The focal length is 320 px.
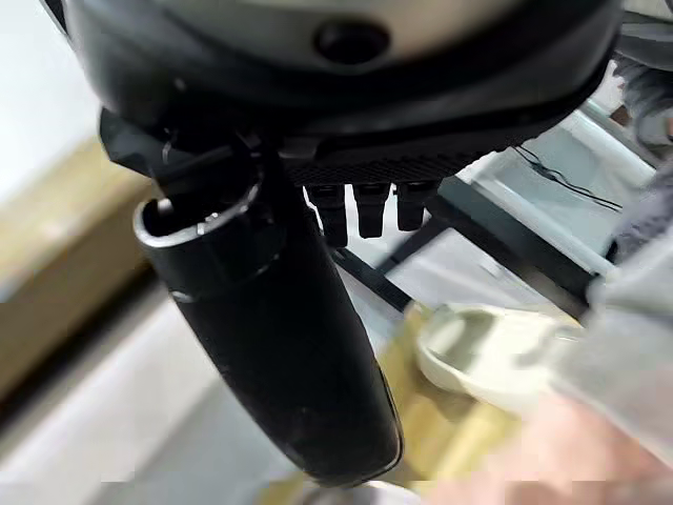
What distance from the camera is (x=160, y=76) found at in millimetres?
45

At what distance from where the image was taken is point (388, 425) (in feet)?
0.311

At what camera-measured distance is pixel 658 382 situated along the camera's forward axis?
13.0cm

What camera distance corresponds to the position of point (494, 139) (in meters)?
0.059

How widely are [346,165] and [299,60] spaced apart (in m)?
0.025

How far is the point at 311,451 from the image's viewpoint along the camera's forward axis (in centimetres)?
8.5

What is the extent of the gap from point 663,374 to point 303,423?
0.155 m

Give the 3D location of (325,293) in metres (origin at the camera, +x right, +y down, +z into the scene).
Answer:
(-0.002, 0.007, 0.068)

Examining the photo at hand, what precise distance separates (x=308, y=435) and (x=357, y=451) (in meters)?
0.018

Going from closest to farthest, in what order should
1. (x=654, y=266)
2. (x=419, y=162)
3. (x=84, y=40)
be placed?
(x=84, y=40)
(x=419, y=162)
(x=654, y=266)

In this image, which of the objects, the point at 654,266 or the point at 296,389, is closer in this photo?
the point at 296,389

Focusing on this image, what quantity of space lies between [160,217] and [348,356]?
0.165ft

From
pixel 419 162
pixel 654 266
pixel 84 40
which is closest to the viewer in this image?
pixel 84 40

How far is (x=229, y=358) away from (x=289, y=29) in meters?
0.059

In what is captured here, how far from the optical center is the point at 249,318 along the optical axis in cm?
6.1

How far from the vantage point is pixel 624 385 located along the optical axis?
0.458 feet

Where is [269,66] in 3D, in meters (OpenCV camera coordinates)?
(-0.009, -0.027, 0.044)

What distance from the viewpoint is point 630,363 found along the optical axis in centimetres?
13.9

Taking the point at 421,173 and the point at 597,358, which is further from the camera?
the point at 597,358

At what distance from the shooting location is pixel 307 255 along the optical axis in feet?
0.208

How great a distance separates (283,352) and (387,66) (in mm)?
55

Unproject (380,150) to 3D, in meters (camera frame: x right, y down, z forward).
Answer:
(0.009, -0.021, 0.060)

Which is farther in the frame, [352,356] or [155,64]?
[352,356]
